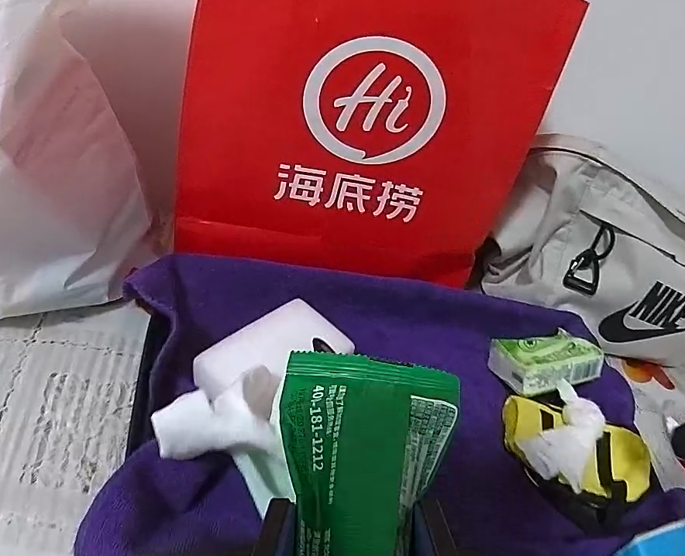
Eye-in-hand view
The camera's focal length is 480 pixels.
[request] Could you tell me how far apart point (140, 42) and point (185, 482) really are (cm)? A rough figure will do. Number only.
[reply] 33
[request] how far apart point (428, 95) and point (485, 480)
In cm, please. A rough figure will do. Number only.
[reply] 24
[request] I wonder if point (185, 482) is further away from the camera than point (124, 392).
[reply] nope
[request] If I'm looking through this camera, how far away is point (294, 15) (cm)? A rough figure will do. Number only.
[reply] 24
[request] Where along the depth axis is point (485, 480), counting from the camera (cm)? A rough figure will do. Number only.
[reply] 26
